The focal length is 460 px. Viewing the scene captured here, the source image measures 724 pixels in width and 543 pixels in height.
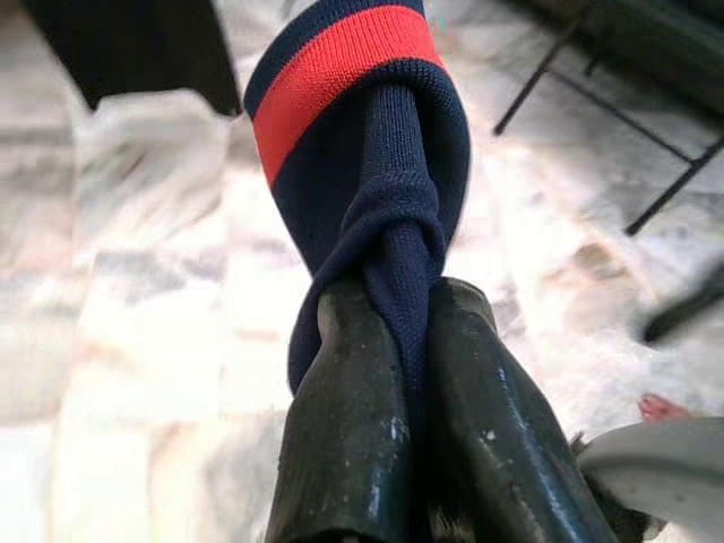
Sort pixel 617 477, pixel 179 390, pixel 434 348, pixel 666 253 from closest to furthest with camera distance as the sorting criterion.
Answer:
pixel 434 348 → pixel 617 477 → pixel 179 390 → pixel 666 253

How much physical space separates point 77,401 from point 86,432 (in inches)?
2.41

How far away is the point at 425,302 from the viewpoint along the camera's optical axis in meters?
0.071

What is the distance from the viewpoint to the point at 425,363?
0.215 feet

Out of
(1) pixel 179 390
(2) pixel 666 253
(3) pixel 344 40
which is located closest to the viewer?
(3) pixel 344 40

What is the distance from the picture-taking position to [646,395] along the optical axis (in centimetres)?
87.9

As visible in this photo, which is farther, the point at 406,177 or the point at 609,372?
the point at 609,372

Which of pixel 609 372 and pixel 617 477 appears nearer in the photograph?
pixel 617 477

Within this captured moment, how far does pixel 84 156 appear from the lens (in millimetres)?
1058

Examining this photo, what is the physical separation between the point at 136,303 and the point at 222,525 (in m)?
0.437

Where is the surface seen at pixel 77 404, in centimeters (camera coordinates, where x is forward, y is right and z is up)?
(79.7, -50.2, -23.0)

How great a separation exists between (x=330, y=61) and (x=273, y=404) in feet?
2.583

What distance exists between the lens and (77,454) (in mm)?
759

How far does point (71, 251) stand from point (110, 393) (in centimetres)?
32.2

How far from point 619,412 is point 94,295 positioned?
1.029 m

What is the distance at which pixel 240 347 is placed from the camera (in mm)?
862

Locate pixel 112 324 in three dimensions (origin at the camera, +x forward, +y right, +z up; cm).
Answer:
(86.9, -48.1, -9.9)

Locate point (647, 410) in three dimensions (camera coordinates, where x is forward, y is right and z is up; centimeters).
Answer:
(85.5, 52.7, -25.8)

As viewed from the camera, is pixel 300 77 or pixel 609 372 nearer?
pixel 300 77

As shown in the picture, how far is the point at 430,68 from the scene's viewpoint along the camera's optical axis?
9.1cm

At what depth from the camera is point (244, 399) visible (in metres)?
0.817

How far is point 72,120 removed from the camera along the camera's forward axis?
1.114 metres

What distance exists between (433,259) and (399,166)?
17 millimetres
